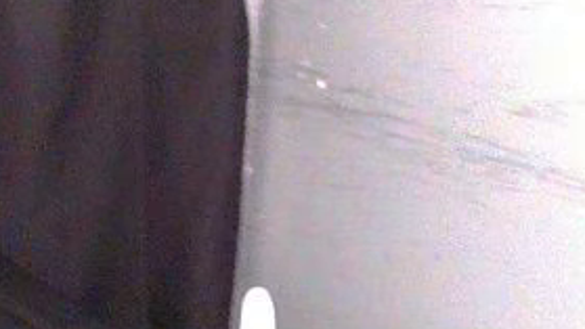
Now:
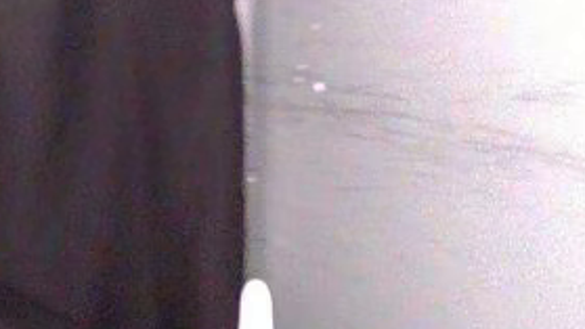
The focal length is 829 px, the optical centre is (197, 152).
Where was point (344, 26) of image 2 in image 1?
[351, 27]
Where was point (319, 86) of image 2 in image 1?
[321, 84]
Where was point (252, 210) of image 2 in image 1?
[247, 199]
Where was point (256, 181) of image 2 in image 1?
[254, 171]
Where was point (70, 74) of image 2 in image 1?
[78, 55]
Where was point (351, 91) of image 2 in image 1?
[351, 90]
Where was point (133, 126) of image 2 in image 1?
[136, 110]
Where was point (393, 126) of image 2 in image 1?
[390, 129]
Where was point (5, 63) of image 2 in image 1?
[15, 40]
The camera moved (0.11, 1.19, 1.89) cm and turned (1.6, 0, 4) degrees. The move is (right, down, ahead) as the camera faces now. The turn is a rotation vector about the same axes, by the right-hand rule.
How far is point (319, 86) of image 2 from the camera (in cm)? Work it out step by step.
Match in image 1: (321, 84)
Lens distortion: small
Corrected for the turn = (321, 84) rotated by (-1.6, 0, -4) degrees = (317, 99)
Disparity in y = 99 - 86 = 13 px
Pixels from centre = 99 - 152 = -53 px
Depth = (focal length * move down - pixels from centre * move ahead) / disparity = (829 * 1.19 - (-53) * 1.89) / 13 = (986.51 - (-100.17)) / 13 = 1086.68 / 13 = 83.6 cm
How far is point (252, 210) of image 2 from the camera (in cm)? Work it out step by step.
Match in image 1: (247, 199)
Lens distortion: small
Corrected for the turn = (247, 199) rotated by (-1.6, 0, -4) degrees = (251, 219)
Disparity in y = 219 - 210 = 9 px, too small to triangulate
Depth by eye ≈ 94.3 cm
